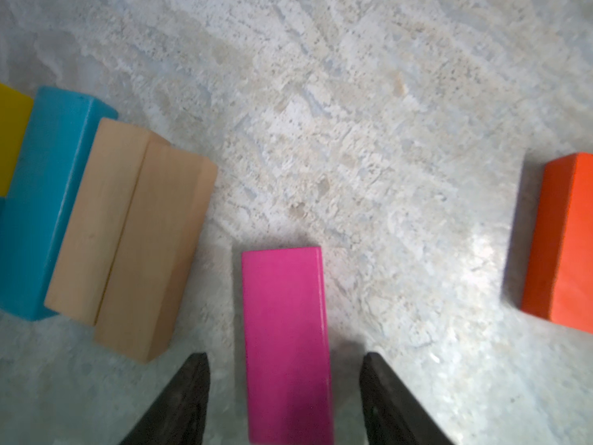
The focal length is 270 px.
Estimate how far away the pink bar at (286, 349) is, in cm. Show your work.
Real size ≈ 2.8 cm
Edge pixels: (245, 351), (329, 347)
Size in pixels = √((329 − 245)² + (351 − 347)²) = 84 px
Depth = focal length × real size ÷ size in pixels = 270 × 2.8 ÷ 84 = 9.0 cm
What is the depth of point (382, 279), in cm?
9.8
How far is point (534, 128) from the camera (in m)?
0.095
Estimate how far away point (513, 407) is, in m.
0.089
